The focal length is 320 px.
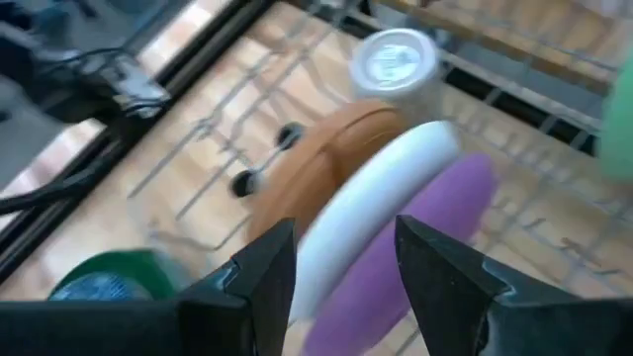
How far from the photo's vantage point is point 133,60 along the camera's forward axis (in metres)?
0.612

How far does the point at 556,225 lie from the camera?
343 mm

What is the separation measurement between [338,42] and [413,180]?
1.264ft

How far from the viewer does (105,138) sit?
0.563 meters

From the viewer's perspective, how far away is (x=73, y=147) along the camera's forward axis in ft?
1.949

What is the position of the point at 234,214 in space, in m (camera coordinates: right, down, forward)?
(-0.120, 0.052, 0.463)

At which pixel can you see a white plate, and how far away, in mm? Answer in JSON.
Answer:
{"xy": [381, 198], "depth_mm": 188}

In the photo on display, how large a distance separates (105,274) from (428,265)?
1.649 ft

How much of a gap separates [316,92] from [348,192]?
1.087 feet

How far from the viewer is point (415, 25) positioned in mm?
496

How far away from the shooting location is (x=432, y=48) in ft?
1.008

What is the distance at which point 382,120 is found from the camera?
23.7 cm

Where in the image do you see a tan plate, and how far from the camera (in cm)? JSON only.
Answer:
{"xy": [327, 162], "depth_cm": 22.5}

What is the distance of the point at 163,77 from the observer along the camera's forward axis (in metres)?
0.584

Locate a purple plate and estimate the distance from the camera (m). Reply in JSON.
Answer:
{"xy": [448, 206], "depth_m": 0.190}

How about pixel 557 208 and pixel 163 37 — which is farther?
pixel 163 37

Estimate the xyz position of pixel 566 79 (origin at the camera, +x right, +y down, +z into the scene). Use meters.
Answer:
(0.301, -0.119, 0.388)

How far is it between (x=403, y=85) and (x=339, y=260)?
18.8 centimetres

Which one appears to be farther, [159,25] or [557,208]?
[159,25]

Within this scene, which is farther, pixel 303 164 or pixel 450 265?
pixel 303 164
